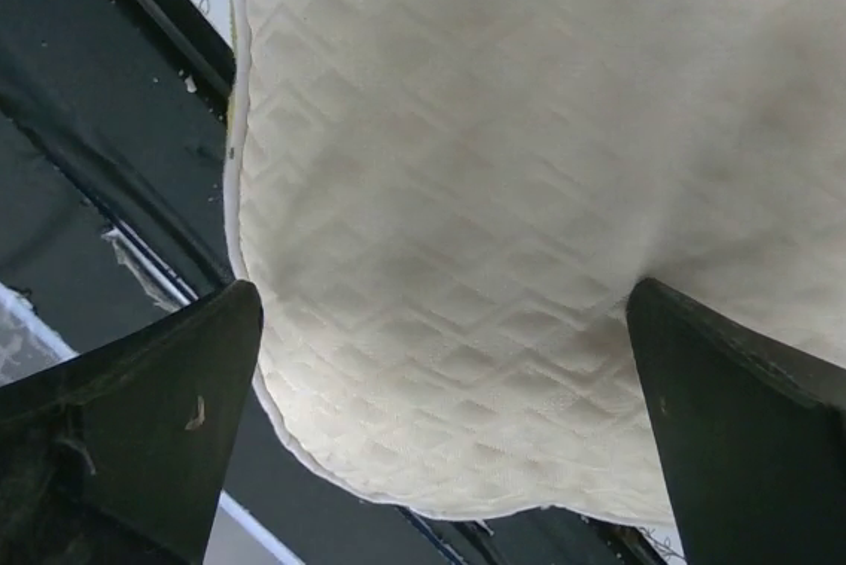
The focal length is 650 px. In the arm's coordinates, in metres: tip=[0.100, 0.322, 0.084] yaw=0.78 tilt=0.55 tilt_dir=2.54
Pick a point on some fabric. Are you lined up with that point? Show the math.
Fabric: at (688, 66)
Where the gripper would land: (443, 293)
Error right in the image ~ 0.049 m
Error up in the image ~ 0.051 m
Image right, in the arm's axes = (cos(yaw), sin(yaw)) = (cos(0.78), sin(0.78)) = (0.711, 0.703)
Image up, in the arm's axes = (-sin(yaw), cos(yaw)) = (-0.703, 0.711)
Move = error right * image right + error up * image up = 0.049 * (0.711, 0.703) + 0.051 * (-0.703, 0.711) = (-0.001, 0.071) m
New position = tip + move = (0.100, 0.322) + (-0.001, 0.071) = (0.099, 0.393) m
Length of the move = sqrt((-0.001)**2 + 0.071**2) = 0.071 m
Lined up (within 0.02 m)? 0.071 >= 0.02, so no
